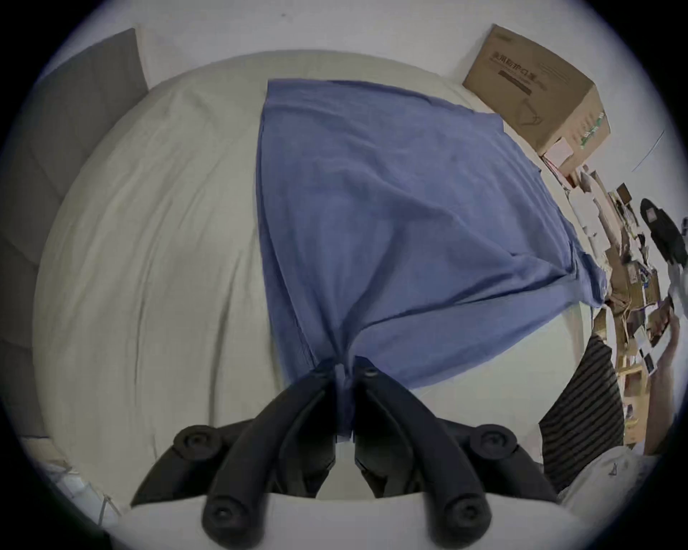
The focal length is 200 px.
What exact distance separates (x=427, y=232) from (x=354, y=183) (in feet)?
0.26

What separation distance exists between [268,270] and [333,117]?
0.22 meters

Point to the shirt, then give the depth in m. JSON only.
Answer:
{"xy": [390, 223], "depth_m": 0.167}

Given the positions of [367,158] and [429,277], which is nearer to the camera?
[429,277]

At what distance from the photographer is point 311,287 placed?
149mm

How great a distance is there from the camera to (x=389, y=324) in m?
0.15

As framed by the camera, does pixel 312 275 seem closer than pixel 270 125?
Yes

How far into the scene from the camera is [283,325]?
14.0 cm

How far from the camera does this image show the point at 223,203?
14.8 cm

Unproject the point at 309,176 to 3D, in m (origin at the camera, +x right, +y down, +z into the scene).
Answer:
(-0.032, -0.090, 0.169)

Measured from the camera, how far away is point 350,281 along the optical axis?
6.06 inches

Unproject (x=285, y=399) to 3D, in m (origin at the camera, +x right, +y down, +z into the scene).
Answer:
(-0.023, 0.049, 0.069)

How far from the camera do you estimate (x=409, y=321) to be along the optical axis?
0.15 metres

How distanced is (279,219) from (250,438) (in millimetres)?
146

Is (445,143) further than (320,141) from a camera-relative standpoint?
Yes

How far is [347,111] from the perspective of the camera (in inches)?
8.91

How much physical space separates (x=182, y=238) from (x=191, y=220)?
0.02 metres

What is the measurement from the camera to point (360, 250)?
0.518ft
